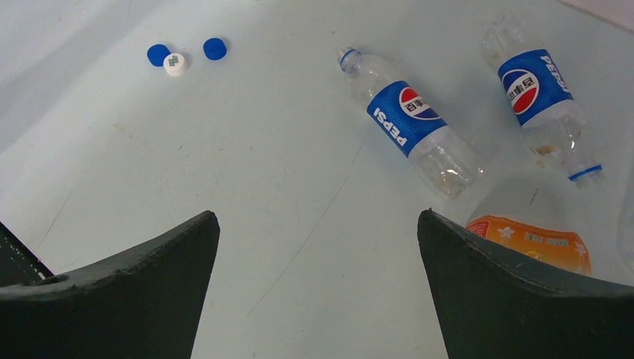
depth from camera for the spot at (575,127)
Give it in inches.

About 14.2 inches

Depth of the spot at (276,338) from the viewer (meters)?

About 0.337 meters

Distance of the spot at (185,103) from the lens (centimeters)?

About 44.0 centimeters

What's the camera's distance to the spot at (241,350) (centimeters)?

About 33.3 centimeters

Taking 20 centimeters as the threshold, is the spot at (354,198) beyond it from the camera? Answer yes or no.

Yes

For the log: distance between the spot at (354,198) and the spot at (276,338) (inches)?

About 6.6 inches

